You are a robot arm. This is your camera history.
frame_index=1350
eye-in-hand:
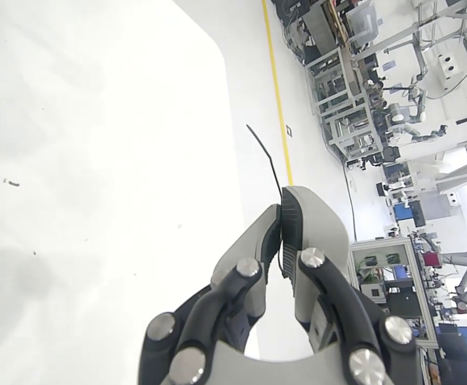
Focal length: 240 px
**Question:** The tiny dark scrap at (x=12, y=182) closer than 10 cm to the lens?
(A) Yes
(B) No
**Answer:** B

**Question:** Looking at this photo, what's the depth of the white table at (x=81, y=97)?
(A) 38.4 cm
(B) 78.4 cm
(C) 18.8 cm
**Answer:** A

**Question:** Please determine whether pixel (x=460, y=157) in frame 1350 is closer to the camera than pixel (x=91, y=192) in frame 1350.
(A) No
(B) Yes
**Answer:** A

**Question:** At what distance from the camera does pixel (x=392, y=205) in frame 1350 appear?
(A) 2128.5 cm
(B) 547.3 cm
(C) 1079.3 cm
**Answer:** B

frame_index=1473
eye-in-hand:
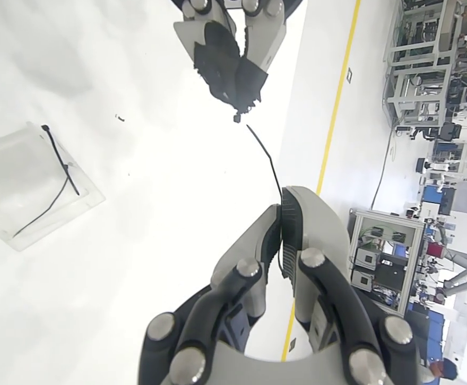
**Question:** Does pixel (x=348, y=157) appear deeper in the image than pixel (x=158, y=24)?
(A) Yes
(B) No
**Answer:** A

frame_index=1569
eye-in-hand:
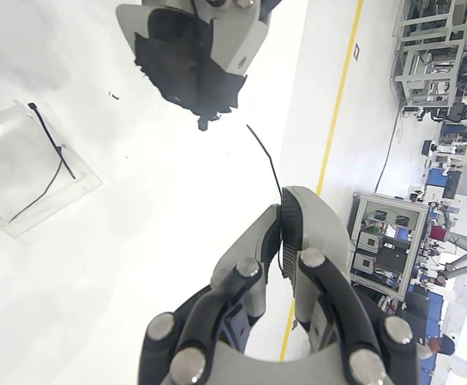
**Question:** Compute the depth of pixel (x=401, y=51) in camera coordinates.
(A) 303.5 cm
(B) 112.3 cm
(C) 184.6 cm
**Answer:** A

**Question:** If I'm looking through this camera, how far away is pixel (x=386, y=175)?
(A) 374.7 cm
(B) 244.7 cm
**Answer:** A

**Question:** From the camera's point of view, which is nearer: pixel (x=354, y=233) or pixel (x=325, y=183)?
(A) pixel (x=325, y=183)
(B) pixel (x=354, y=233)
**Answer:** A

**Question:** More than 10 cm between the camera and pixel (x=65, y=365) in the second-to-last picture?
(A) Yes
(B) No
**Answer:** A

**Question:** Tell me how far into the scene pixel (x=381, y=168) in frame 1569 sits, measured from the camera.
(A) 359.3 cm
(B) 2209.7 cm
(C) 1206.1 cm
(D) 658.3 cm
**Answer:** A

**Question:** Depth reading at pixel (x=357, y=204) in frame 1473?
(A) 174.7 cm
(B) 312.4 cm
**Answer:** B

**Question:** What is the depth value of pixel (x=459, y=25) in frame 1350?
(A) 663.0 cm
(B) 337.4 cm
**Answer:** B

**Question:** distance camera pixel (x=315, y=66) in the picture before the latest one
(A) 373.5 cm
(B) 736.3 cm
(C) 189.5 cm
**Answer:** C

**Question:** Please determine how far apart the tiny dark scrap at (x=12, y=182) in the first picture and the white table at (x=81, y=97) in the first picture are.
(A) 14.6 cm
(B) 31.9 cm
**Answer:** A

